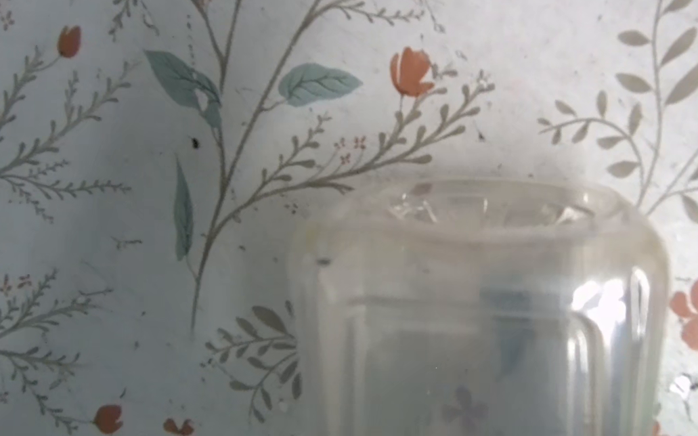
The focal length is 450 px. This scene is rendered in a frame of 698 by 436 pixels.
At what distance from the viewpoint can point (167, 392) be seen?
0.164 m

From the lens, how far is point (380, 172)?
12.5 centimetres

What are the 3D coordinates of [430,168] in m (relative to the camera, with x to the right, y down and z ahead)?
(0.022, -0.012, 0.119)

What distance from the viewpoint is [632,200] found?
99mm

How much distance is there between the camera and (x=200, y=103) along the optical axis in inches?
5.66

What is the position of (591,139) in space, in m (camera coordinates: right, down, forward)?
(0.059, -0.018, 0.101)

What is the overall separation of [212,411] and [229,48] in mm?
102

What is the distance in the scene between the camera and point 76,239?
16.9 centimetres

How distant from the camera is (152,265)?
159mm

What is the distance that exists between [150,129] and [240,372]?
72mm

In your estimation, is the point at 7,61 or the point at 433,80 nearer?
the point at 433,80

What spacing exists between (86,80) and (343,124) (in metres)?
0.081

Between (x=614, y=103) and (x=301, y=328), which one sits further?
(x=301, y=328)

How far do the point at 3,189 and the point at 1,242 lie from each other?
0.017 metres

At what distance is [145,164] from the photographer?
0.507 ft

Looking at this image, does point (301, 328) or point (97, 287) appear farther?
point (97, 287)

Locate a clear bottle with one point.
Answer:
(480, 360)

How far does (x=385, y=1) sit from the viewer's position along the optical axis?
0.118 meters
